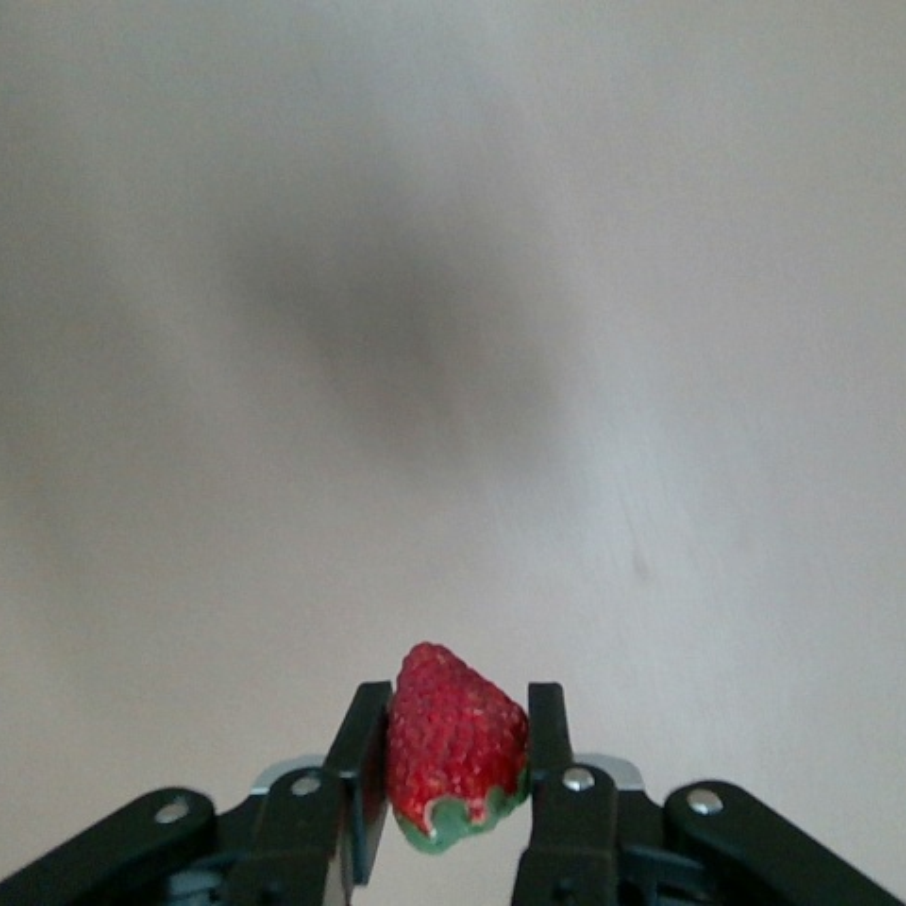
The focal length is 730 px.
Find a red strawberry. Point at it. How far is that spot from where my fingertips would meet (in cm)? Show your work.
Where the fingertips would meet: at (460, 721), depth ≈ 16.4 cm
Red strawberry: at (450, 740), depth ≈ 13.1 cm
Forward = object depth - fingertip depth = 13.1 - 16.4 = -3.3 cm
Right of the fingertips ≈ 0.0 cm
Down from the fingertips ≈ -0.9 cm
Straight-line distance = √(forward² + right² + down²) = √((-3.3)² + 0.0² + (-0.9)²) = 3.4 cm
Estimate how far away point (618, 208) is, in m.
0.307
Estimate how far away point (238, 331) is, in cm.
31.5
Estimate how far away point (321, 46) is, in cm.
30.1
